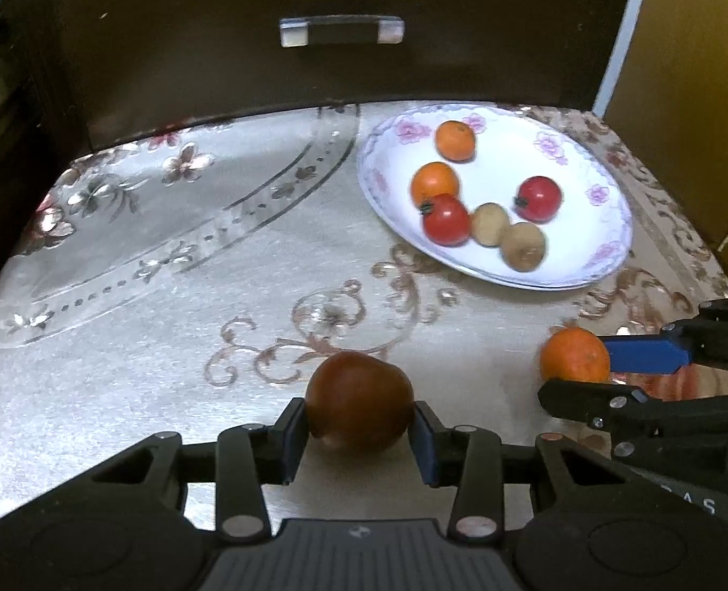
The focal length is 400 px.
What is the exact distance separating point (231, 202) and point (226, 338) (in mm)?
104

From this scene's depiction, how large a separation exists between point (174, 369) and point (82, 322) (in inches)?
2.87

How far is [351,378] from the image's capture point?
0.13m

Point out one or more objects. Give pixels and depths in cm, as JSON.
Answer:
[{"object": "dark red tomato", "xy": [358, 407], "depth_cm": 12.6}, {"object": "cloth-covered table", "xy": [141, 265], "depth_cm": 21.6}]

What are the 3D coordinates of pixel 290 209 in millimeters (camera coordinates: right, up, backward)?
(-47, 56, -250)

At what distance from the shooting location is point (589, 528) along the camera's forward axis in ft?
0.17

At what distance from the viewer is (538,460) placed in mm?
82

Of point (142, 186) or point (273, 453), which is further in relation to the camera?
point (142, 186)

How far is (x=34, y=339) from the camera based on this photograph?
17.4cm

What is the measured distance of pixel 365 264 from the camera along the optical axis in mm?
227

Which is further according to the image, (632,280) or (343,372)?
(632,280)

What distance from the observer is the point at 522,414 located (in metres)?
0.18

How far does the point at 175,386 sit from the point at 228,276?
0.07m

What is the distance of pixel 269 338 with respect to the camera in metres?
0.20

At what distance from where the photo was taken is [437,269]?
226mm

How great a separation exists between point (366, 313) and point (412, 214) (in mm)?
70

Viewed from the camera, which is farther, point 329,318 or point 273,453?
point 329,318

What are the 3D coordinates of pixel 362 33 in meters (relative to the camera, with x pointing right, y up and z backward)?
(0.000, 0.195, -0.248)
